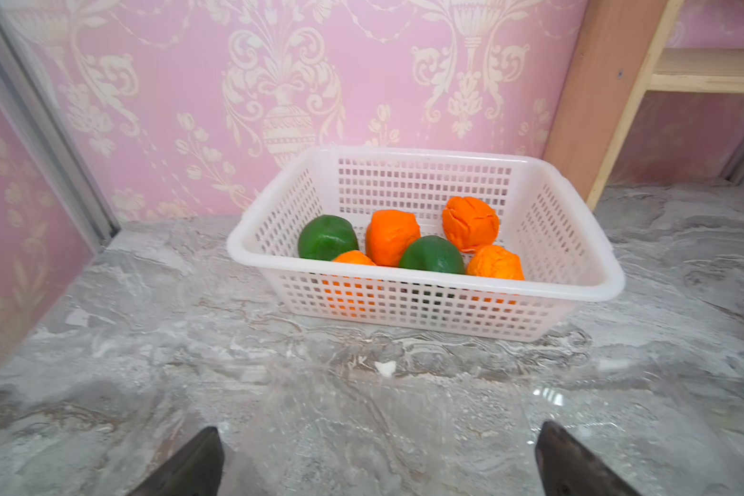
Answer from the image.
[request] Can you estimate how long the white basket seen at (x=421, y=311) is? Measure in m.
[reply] 0.350 metres
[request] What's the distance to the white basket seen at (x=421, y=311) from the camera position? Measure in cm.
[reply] 31.8 centimetres
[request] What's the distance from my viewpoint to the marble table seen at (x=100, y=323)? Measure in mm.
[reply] 363 millimetres
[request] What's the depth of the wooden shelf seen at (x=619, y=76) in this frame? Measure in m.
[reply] 0.364 metres
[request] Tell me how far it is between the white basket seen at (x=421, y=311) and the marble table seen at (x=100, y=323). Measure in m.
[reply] 0.362 metres
